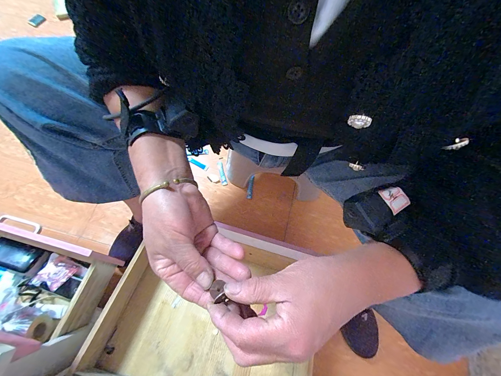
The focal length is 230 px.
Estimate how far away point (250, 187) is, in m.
0.71
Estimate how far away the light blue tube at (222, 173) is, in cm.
75.8
